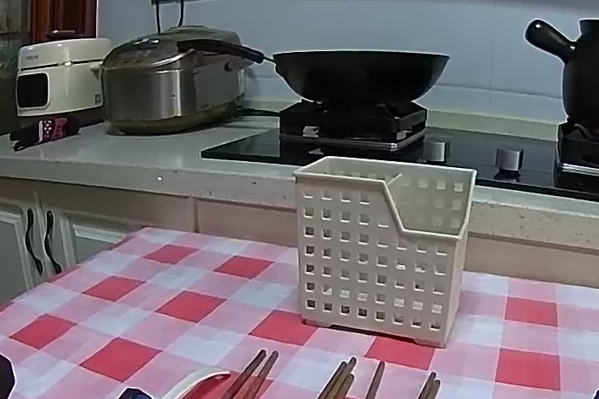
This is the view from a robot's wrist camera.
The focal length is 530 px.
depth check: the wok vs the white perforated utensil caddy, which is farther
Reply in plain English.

The wok.

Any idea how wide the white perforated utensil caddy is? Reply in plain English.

I'd say 148 millimetres.

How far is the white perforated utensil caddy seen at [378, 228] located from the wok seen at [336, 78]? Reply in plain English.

It comes to 450 millimetres.

